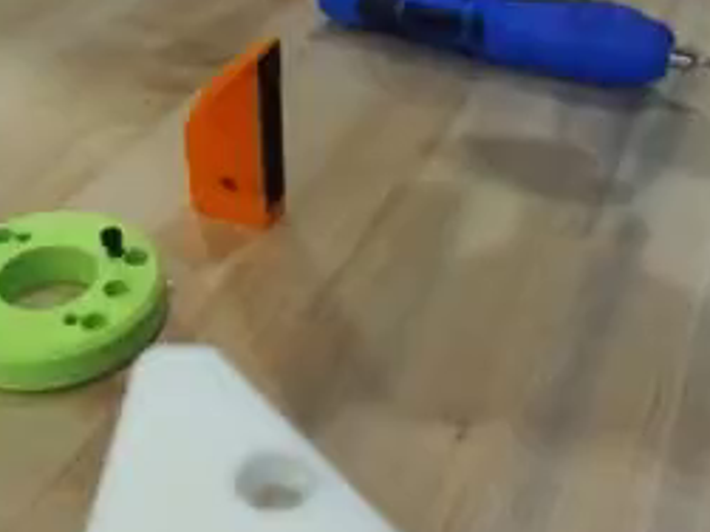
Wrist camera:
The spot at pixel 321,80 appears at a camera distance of 57.2 cm.
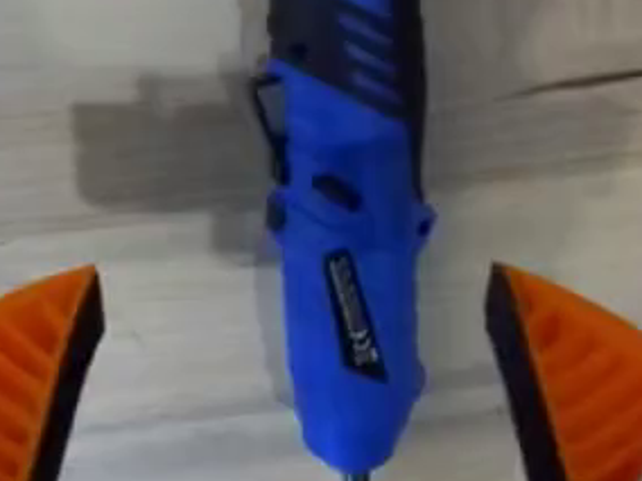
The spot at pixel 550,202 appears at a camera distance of 31.2 cm.
